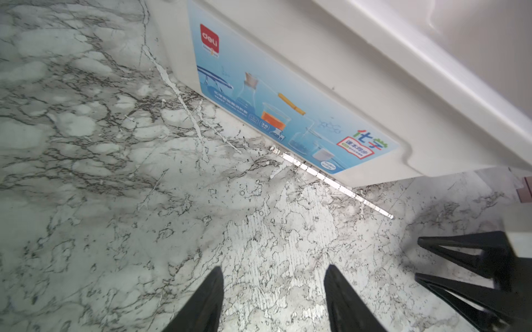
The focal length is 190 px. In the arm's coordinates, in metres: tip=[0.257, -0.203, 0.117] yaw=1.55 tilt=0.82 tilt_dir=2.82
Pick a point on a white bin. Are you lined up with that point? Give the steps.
White bin: at (345, 72)
Where the gripper would land if lowered straight down: (239, 255)
Gap right in the image: about 0.038 m
Gap up in the image: about 0.107 m
Image right, in the arm's axes = (cos(yaw), sin(yaw)) = (cos(1.55), sin(1.55)) = (0.021, 1.000)
Image up, in the arm's axes = (-sin(yaw), cos(yaw)) = (-1.000, 0.021)
Move = gap right * image right + gap up * image up = 0.038 * (0.021, 1.000) + 0.107 * (-1.000, 0.021) = (-0.106, 0.040) m
New position = tip + move = (0.257, -0.203) + (-0.106, 0.040) = (0.151, -0.163) m
Length of the move = sqrt((-0.106)^2 + 0.040^2) = 0.113 m
Lined up (within 0.02 m)? 0.113 >= 0.02, so no
